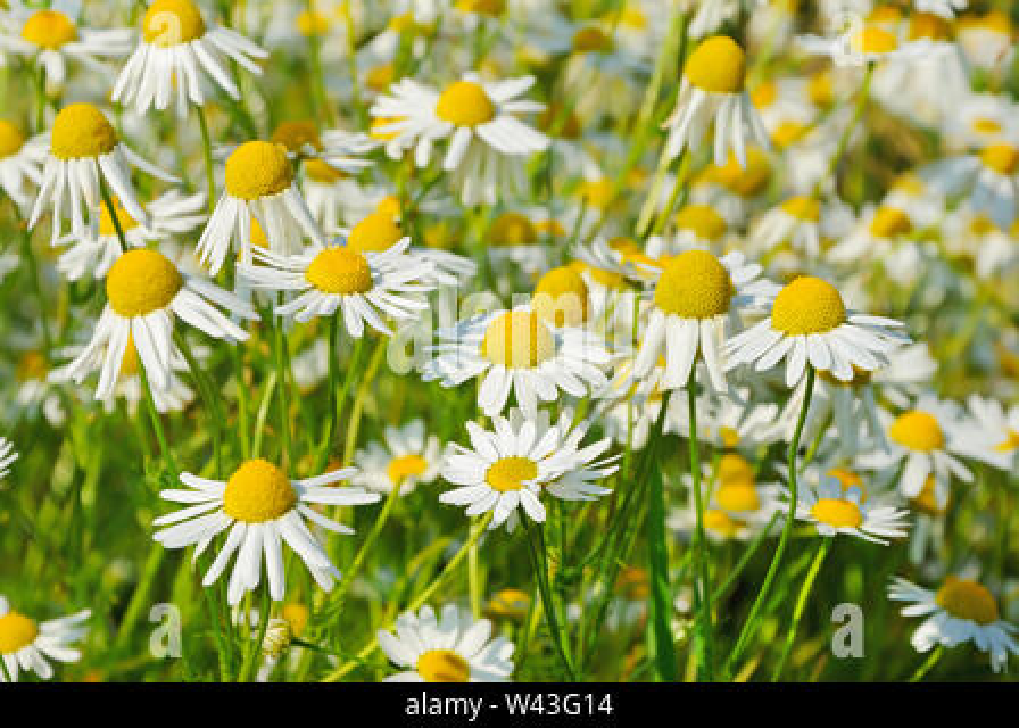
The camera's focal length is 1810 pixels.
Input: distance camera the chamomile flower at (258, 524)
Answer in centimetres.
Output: The chamomile flower at (258, 524) sits about 18.5cm away.
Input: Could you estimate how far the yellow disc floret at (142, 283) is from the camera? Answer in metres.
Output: Maybe 0.189m.
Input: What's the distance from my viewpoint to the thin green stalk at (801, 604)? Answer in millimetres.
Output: Estimated at 210mm.
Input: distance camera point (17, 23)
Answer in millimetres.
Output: Roughly 250mm from the viewpoint.
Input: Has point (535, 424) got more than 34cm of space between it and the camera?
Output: no
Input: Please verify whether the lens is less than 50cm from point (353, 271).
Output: yes
